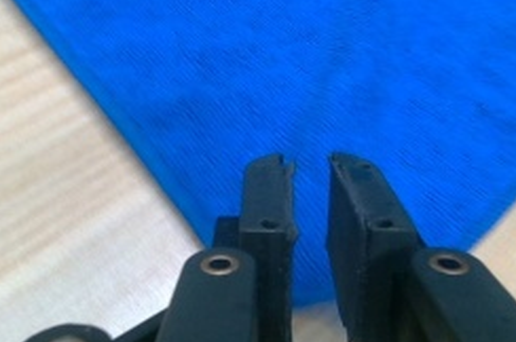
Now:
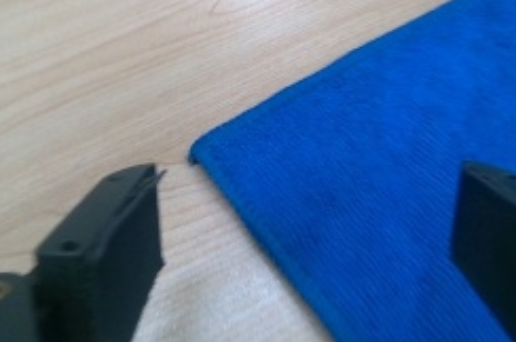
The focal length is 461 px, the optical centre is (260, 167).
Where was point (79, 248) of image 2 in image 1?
on the gripper
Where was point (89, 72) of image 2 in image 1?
out of view
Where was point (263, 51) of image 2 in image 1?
out of view
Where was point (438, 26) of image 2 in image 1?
out of view
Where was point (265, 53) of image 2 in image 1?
out of view
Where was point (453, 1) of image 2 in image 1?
out of view
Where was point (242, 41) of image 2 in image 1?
out of view
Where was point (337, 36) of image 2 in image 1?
out of view
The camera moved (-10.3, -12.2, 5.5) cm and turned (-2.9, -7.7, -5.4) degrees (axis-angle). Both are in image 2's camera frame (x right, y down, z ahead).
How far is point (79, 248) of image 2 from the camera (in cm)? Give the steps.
Same point in image 1: it moves with the camera, so can't triangulate
Depth by eye ~ 6.7 cm
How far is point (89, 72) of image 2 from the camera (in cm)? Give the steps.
Same point in image 1: out of view, so can't triangulate
Depth by eye ~ 17.5 cm
